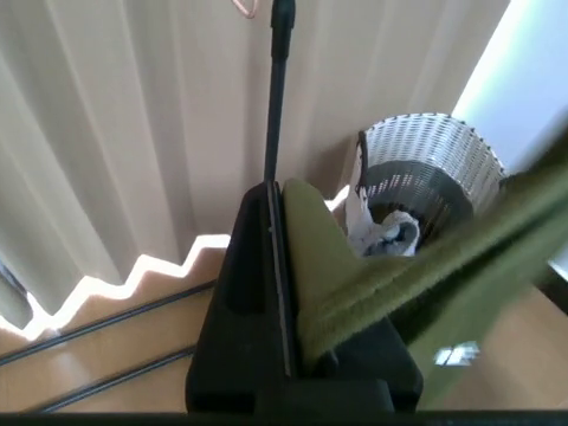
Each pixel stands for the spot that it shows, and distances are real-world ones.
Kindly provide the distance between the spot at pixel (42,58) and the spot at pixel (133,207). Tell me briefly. They're about 396 mm apart.
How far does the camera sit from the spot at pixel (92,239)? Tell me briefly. Roughly 880 mm.
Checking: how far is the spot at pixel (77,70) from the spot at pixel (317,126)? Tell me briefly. I get 583 mm.
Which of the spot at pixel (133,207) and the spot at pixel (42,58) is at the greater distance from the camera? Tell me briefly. The spot at pixel (133,207) is the farther one.
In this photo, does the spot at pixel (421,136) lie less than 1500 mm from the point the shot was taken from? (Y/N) Y
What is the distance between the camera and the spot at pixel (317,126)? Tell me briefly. Somewhere near 1019 mm.
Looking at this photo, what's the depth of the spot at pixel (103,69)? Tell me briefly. 636 mm from the camera.
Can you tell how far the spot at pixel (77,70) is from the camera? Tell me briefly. Roughly 641 mm from the viewpoint.
